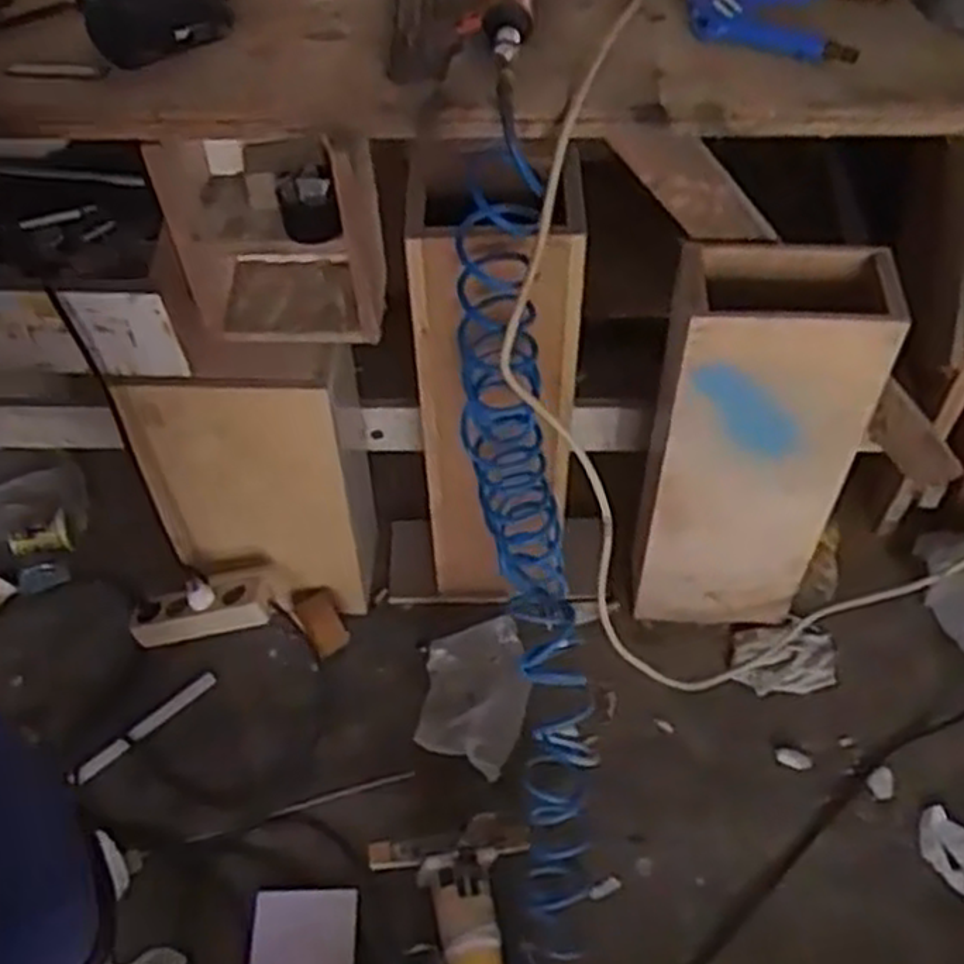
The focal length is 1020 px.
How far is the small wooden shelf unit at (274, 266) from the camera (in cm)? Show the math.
Endpoints: (169, 240), (383, 240)
Real size ≈ 22.3 cm
Apparent size = 383 - 169 = 214 px
Depth = focal length · real size / apparent size = 1020 · 22.3 / 214 = 106.3 cm
